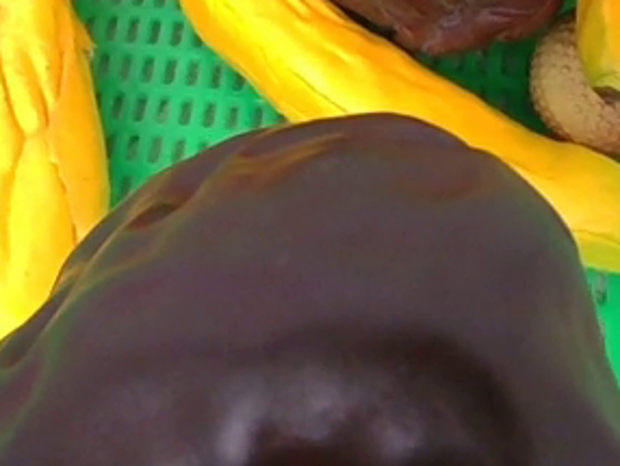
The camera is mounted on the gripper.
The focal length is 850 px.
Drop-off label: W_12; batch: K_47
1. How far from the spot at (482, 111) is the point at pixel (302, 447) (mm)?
~147 mm
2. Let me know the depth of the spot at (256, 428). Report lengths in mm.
~62 mm
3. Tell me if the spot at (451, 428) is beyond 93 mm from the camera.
no
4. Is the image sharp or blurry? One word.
Blurry
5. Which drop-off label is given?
It's W_12
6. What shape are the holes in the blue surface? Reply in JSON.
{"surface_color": "green", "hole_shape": "small, roughly rectangular slots", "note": "the surface is green, not blue"}
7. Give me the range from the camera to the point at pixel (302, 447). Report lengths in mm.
~62 mm
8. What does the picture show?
A large, glossy dark brown or purplish object fills the foreground, with yellow curved items and other pieces on a green perforated surface behind it.
